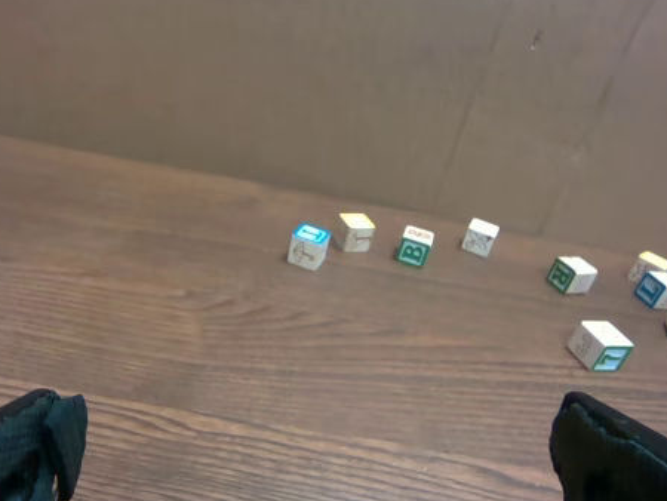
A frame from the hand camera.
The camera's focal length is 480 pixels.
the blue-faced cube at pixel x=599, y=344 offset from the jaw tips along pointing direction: 25 cm.
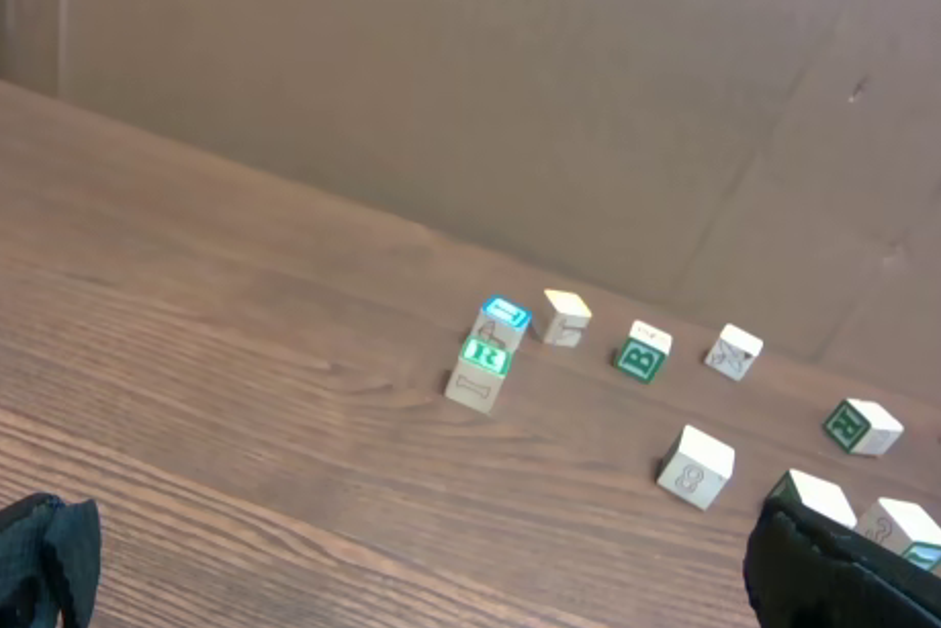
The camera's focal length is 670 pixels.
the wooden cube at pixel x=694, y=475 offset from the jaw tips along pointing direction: 23 cm.
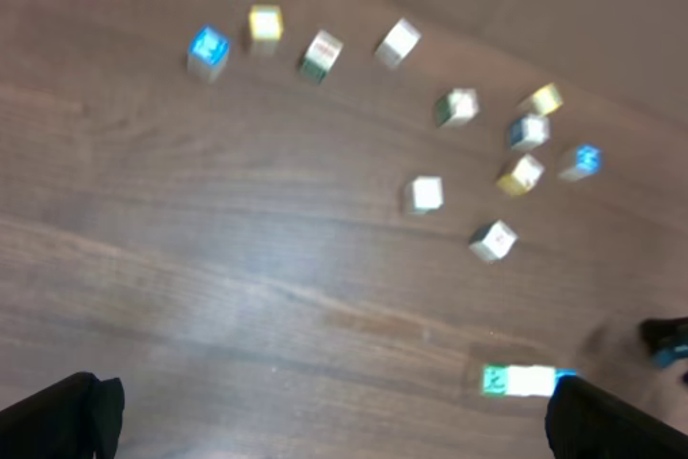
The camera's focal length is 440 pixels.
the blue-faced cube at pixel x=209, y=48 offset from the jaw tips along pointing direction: 40 cm.
